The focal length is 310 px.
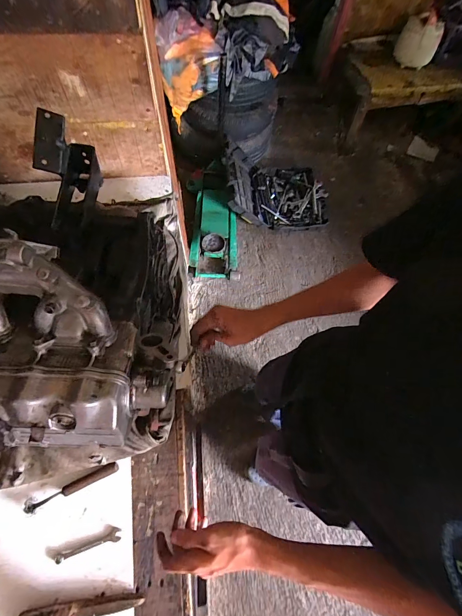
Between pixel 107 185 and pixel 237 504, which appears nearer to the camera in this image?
pixel 107 185

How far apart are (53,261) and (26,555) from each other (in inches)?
21.42

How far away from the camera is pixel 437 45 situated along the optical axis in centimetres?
157.1

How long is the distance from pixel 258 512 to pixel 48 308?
3.754 feet

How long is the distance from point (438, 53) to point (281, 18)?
91.0cm

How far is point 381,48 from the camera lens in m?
1.733

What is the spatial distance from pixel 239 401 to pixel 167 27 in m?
1.516

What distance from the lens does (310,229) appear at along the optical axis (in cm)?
165.7

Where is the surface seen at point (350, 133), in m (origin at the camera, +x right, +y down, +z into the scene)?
(0.685, -1.001, 1.793)

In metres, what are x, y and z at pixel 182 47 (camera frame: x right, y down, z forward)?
(-0.190, -1.032, 1.243)

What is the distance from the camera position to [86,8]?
0.561 metres

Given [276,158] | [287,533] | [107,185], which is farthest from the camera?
[276,158]

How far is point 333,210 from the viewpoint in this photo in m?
1.700

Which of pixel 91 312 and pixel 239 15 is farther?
pixel 239 15

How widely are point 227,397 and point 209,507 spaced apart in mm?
406

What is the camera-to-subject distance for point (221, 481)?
122.4 cm

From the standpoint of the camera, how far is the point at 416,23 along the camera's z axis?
1488 mm

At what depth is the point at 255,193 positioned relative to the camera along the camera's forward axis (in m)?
1.684

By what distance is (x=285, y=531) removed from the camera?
1157mm

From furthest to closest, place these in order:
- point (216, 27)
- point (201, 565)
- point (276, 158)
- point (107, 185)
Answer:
point (276, 158) → point (216, 27) → point (107, 185) → point (201, 565)

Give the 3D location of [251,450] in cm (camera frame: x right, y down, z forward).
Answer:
(8.0, 56.2, 123.8)

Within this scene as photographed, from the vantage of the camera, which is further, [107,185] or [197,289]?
[197,289]

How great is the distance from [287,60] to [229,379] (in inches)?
58.58
